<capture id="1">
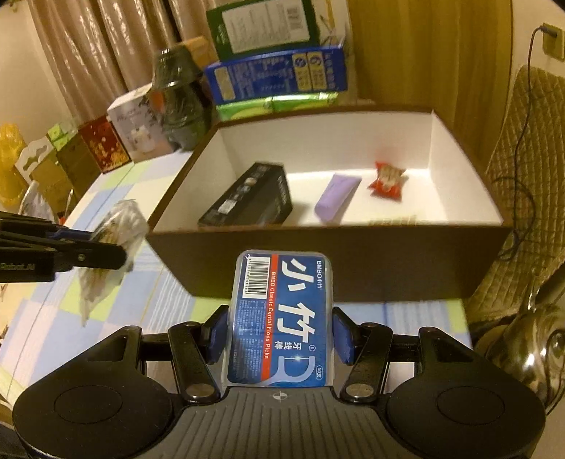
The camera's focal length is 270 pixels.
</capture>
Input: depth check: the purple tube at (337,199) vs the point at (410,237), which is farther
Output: the purple tube at (337,199)
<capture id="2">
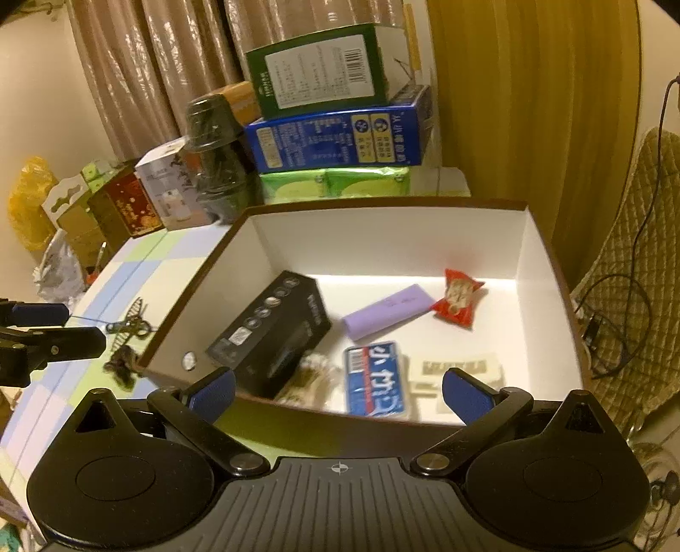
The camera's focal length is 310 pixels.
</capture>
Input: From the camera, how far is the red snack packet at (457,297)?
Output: ~0.330m
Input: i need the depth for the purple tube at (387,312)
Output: ~0.341m
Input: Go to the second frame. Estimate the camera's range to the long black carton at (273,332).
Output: ~0.285m
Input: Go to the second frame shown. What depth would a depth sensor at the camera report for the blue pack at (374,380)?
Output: ~0.277m
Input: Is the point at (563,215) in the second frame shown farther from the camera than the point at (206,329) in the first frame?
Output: yes
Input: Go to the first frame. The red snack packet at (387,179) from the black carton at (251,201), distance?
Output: ~0.199m
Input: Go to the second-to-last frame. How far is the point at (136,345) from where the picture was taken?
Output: ~0.071m
